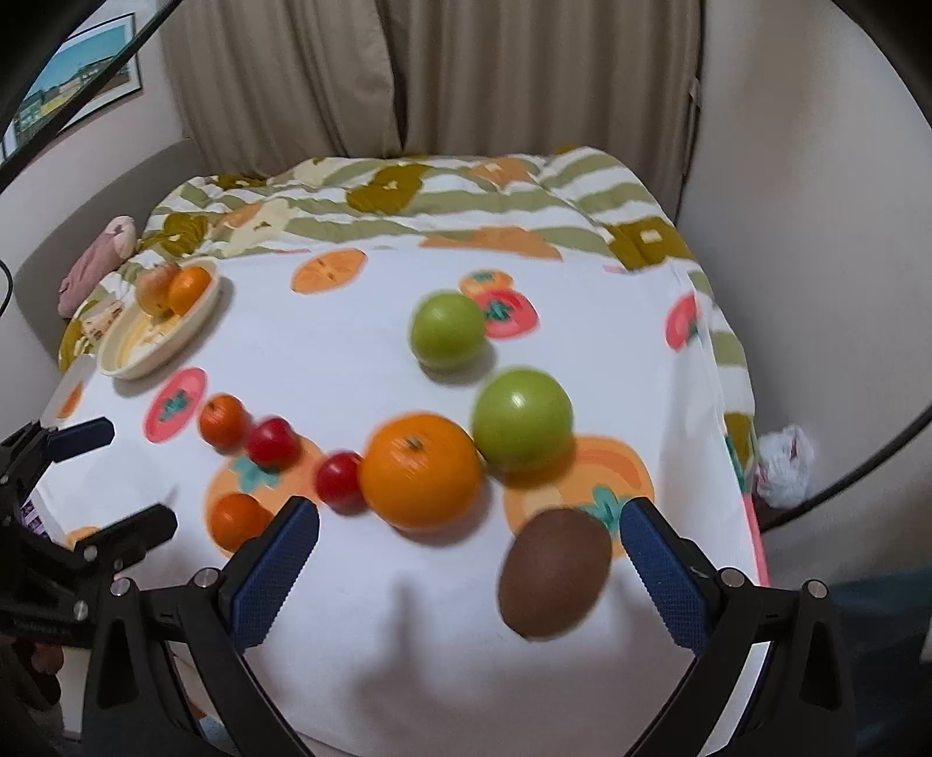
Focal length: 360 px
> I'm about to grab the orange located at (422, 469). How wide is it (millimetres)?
59mm.
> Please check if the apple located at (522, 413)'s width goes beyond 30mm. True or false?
True.
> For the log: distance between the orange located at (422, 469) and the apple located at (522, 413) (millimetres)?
54mm.
